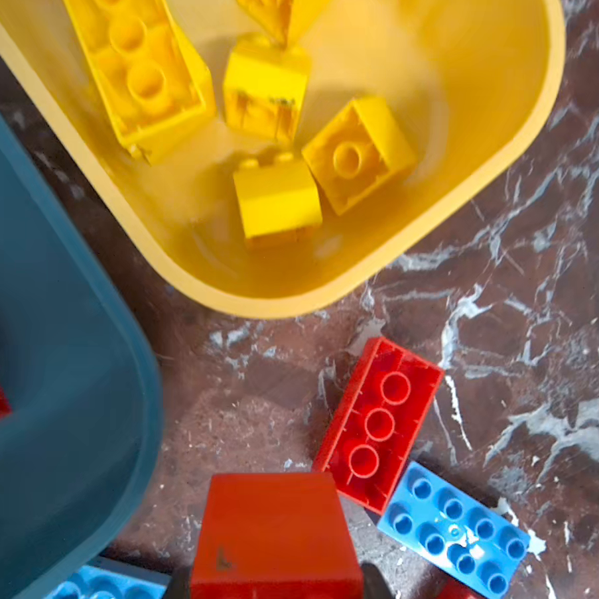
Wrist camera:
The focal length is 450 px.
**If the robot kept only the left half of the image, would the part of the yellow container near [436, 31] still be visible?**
no

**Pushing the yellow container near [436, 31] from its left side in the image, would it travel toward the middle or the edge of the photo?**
the edge

